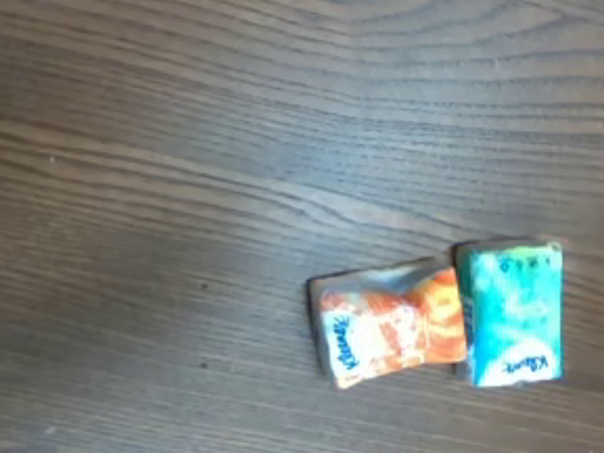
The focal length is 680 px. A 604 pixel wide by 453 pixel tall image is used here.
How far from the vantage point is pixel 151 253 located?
0.351 m

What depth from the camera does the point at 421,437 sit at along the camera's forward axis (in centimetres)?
38.0

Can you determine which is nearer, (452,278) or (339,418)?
(452,278)

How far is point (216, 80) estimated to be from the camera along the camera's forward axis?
34.9cm

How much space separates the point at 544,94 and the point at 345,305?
6.34 inches

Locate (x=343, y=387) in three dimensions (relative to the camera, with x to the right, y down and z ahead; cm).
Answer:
(2.2, 8.3, 34.7)

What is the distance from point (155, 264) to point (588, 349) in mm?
251

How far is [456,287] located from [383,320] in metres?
0.043

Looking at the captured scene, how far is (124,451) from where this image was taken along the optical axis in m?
0.357

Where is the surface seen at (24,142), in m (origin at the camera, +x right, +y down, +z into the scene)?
(-0.137, -0.041, 0.338)

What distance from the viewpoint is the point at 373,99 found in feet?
1.183

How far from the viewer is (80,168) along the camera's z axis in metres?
0.343

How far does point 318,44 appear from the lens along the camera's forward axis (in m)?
0.354

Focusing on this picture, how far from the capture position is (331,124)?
359 mm

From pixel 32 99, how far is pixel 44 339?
12.1 cm

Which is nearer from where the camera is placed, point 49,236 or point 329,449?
point 49,236

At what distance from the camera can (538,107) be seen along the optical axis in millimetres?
374

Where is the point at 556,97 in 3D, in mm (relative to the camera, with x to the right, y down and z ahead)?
(140, -71, 375)

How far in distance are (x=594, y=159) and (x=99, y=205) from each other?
0.271 m

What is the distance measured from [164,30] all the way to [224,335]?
15.9 centimetres
